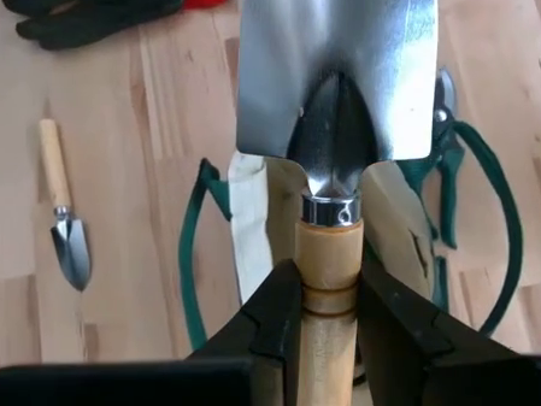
When you look at this picture and think about how far things are from the camera, which would you say is nearer, point (289,10) or point (60,45)?
Point (289,10) is in front.
Give me the range from the camera to point (382,142). Roughly is fine.
It's roughly 9 centimetres from the lens.
depth of point (122,256)
Roughly is fine.
That's 39 centimetres.
Tell me whether point (176,346) is closer to the camera than point (324,77).
No.
